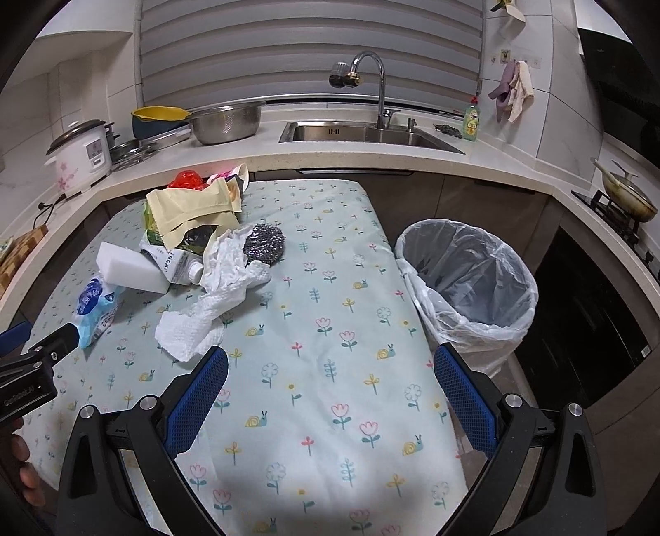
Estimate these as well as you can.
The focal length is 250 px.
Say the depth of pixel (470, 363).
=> 11.6 inches
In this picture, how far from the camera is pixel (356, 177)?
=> 23.8 inches
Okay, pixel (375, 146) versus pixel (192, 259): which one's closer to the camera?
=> pixel (192, 259)
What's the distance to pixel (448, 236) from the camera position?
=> 17.5 inches
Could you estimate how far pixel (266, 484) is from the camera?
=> 5.8 inches
